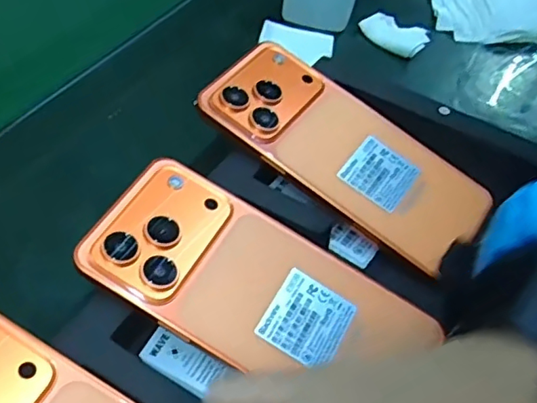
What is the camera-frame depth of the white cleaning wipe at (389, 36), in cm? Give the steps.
Opposite edges: (358, 22), (425, 46)
Physical span across the view ≈ 5.4 cm
Apparent span = sqrt((425 - 358)^2 + (46 - 22)^2) = 71 px
Focal length ≈ 540 px
Distance from the camera = focal length * physical span / apparent span = 540 * 5.4 / 71 = 41.1 cm
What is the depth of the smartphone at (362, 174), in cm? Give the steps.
Opposite edges: (229, 69), (469, 240)
Physical span across the view ≈ 16.2 cm
Apparent span = sqrt((469 - 229)^2 + (240 - 69)^2) = 295 px
Distance from the camera = focal length * physical span / apparent span = 540 * 16.2 / 295 = 29.7 cm
